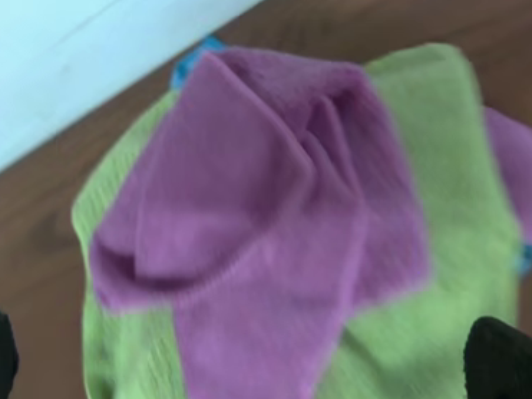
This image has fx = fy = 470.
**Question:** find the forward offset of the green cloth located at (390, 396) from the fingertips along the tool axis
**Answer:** 90 millimeters.

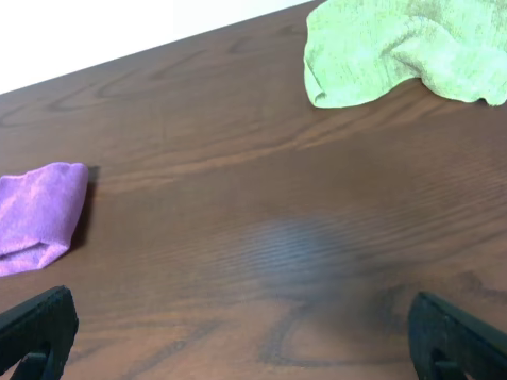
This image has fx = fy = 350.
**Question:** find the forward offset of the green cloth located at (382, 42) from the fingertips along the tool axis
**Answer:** 380 millimeters.

